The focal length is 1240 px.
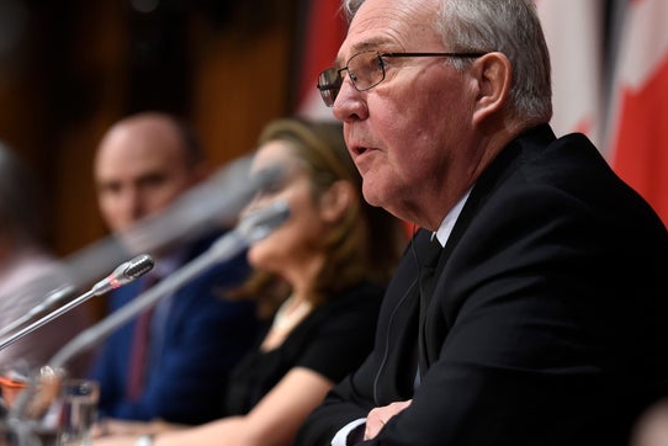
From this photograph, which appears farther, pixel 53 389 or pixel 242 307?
pixel 242 307

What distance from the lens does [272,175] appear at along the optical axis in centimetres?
293

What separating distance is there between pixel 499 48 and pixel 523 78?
2.2 inches

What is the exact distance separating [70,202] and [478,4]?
22.9 ft

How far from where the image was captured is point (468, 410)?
1479mm

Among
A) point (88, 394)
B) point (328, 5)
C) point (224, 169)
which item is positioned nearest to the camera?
point (88, 394)

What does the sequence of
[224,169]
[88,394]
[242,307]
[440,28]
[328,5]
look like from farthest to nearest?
1. [224,169]
2. [328,5]
3. [242,307]
4. [88,394]
5. [440,28]

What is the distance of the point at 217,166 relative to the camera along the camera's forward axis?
5671 mm

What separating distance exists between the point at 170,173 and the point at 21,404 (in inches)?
95.1

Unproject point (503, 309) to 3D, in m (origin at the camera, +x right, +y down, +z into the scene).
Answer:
(0.21, 0.11, 1.53)

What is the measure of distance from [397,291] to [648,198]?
40.9 inches

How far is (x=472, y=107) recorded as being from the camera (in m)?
1.80

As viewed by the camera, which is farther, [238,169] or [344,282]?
[238,169]

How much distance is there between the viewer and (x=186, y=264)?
3.63 m

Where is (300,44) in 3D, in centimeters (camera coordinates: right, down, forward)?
(-14, -72, 502)

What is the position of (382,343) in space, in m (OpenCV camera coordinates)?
(0.08, 0.20, 2.02)

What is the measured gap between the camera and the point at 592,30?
306cm

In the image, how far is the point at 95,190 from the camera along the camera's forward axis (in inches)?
315

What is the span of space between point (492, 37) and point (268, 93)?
346 cm

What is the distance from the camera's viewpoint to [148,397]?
3211 millimetres

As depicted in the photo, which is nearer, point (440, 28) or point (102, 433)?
point (440, 28)

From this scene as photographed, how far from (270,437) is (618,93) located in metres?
1.19

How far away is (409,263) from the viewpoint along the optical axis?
207cm
